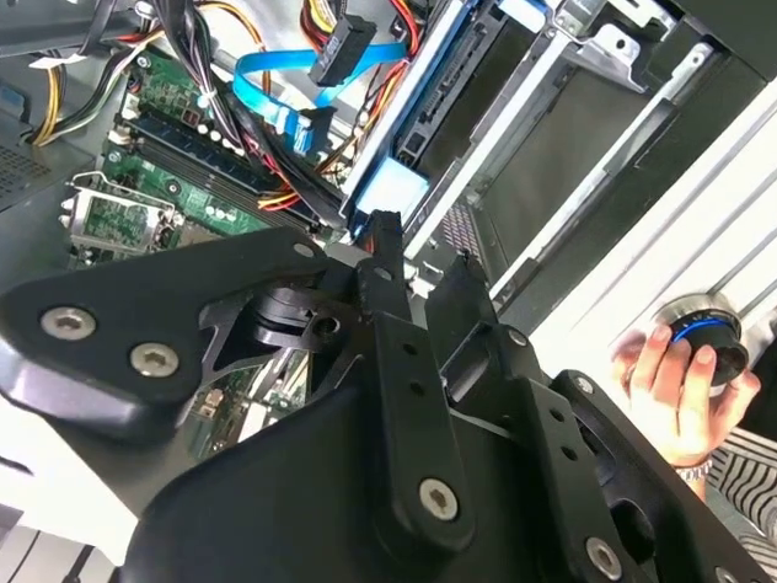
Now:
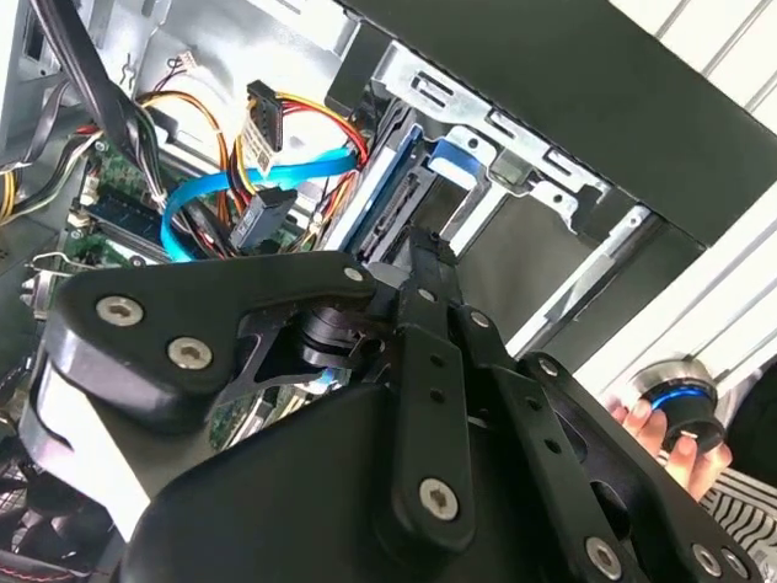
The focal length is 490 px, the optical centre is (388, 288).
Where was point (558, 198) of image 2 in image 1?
[621, 44]
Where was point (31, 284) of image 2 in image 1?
[70, 205]
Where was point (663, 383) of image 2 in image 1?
[686, 315]
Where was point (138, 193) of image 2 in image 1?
[178, 113]
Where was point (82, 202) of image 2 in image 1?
[125, 116]
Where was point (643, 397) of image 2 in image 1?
[665, 325]
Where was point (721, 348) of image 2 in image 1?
[746, 280]
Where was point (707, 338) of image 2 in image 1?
[733, 269]
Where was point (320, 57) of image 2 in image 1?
out of view
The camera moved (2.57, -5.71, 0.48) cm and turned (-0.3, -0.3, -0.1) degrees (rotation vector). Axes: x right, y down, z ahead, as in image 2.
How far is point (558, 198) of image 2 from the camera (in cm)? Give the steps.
In image 1: (621, 44)
Lens distortion: small
With the camera's turn undone = (621, 44) rotated by (0.3, 0.3, 0.1) degrees = (625, 41)
Parallax in y = 41 - 198 = -157 px
Pixels from centre = 41 - 288 = -247 px
Depth = (focal length × move down - pixels from centre × move ahead) / parallax = (490 × (-5.71) - (-247) × 0.48) / (-157) = (-2797.9 - (-118.56)) / (-157) = -2679.34 / (-157) = 17.1 cm
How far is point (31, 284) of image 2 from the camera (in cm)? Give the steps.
In image 1: (70, 205)
Lens distortion: small
With the camera's turn undone = (70, 205) rotated by (0.3, 0.3, 0.1) degrees = (73, 202)
Parallax in y = 202 - 284 = -82 px
Pixels from centre = 202 - 288 = -86 px
Depth = (focal length × move down - pixels from centre × move ahead) / parallax = (490 × (-5.71) - (-86) × 0.48) / (-82) = (-2797.9 - (-41.28)) / (-82) = -2756.62 / (-82) = 33.6 cm
